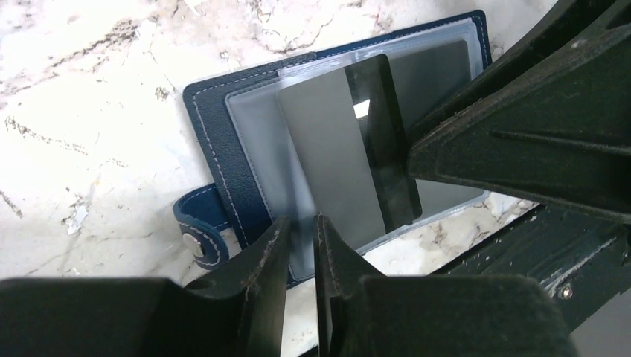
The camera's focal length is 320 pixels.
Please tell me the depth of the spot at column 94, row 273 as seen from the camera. 12.8 centimeters.
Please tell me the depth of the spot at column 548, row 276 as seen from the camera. 24.3 centimeters.
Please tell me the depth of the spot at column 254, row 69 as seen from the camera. 13.7 centimeters.
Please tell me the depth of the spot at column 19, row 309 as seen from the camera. 3.1 centimeters.
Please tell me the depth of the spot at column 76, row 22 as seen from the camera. 11.2 centimeters.
